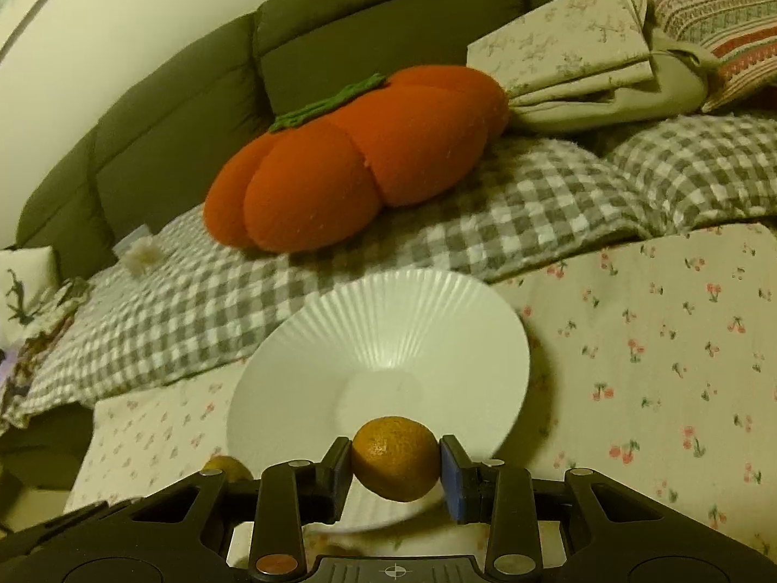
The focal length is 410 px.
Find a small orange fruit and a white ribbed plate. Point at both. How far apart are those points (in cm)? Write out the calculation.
Small orange fruit: at (394, 452), depth ≈ 12.7 cm
White ribbed plate: at (427, 346), depth ≈ 29.9 cm
Difference in the image plane ≈ 4.2 cm
Depth difference = 29.9 - 12.7 = 17.2 cm
Straight-line distance = sqrt(difference in the image plane^2 + depth difference^2) = sqrt(4.2^2 + 17.2^2) = 17.7 cm
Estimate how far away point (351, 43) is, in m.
0.64
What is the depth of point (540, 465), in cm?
21.6
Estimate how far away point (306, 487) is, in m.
0.10
